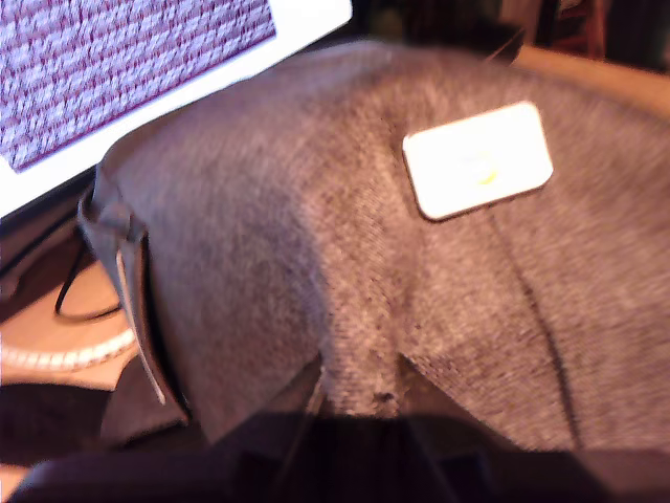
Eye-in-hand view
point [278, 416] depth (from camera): 0.091m
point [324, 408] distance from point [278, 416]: 0.016m
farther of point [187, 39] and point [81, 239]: point [81, 239]
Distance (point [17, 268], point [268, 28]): 0.345m
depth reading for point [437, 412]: 0.092m
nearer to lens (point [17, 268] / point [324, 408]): point [324, 408]
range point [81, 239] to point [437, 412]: 0.527m
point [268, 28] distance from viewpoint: 0.468m
